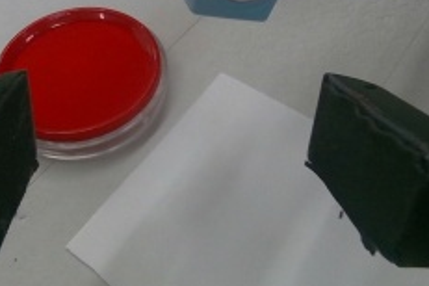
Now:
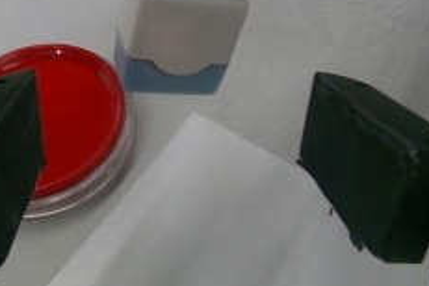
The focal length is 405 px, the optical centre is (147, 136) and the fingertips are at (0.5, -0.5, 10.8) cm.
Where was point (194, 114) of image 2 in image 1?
[221, 74]
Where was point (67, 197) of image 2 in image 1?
[109, 140]
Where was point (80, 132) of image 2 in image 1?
[119, 84]
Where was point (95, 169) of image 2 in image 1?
[134, 117]
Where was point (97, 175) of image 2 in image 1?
[136, 122]
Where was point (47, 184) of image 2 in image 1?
[89, 127]
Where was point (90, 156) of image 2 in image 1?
[128, 105]
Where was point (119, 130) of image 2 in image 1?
[155, 85]
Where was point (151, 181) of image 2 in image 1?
[181, 132]
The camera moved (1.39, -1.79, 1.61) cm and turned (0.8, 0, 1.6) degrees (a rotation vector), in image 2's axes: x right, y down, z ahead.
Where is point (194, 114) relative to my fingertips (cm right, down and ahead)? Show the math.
Same point in image 1: (221, 74)
Lens distortion: small
Without the rotation = (221, 74) rotated by (-0.8, 0, -1.6) degrees = (219, 78)
Disparity in y = 78 - 114 = -36 px
Pixels from centre = 78 - 136 = -58 px
Depth = (focal length × move down - pixels from centre × move ahead) / disparity = (405 × (-1.79) - (-58) × 1.61) / (-36) = (-724.95 - (-93.38)) / (-36) = -631.57 / (-36) = 17.5 cm
Right of the camera = (x - centre x) × depth / focal length = (194 - 147) × 17.5 / 405 = 2.0 cm
Down from the camera = (y - centre y) × depth / focal length = (114 - 136) × 17.5 / 405 = -1.0 cm
From the fingertips = (right, down, depth) - fingertips = (2.0, -1.0, 17.5) - (0.5, -0.5, 10.8) = (1.5, -0.5, 6.7) cm
Between the fingers? no
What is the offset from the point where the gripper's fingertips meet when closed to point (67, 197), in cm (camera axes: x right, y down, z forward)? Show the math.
Same point in image 1: (109, 140)
Lens distortion: small
Without the rotation = (109, 140) rotated by (-0.8, 0, -1.6) degrees = (109, 147)
Disparity in y = 147 - 197 = -50 px
Pixels from centre = 147 - 136 = 11 px
Depth = (focal length × move down - pixels from centre × move ahead) / disparity = (405 × (-1.79) - 11 × 1.61) / (-50) = (-724.95 - 17.71) / (-50) = -742.66 / (-50) = 14.9 cm
Right of the camera = (x - centre x) × depth / focal length = (67 - 147) × 14.9 / 405 = -2.9 cm
Down from the camera = (y - centre y) × depth / focal length = (197 - 136) × 14.9 / 405 = 2.2 cm
From the fingertips = (right, down, depth) - fingertips = (-2.9, 2.2, 14.9) - (0.5, -0.5, 10.8) = (-3.4, 2.7, 4.1) cm
Between the fingers? no
